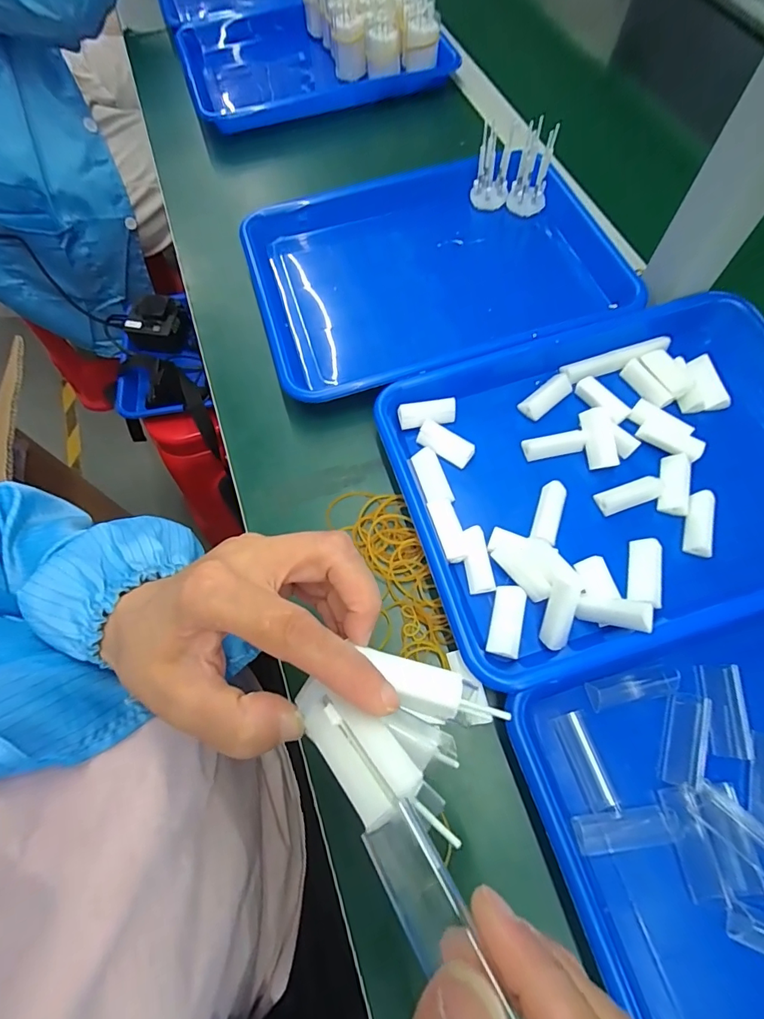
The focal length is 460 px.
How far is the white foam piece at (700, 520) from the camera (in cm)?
33.5
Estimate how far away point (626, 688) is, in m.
0.292
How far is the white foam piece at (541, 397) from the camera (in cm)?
38.3
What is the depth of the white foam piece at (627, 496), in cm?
34.5
